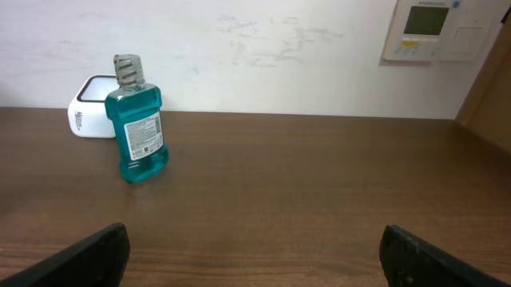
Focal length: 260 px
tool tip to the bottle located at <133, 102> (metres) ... 0.297
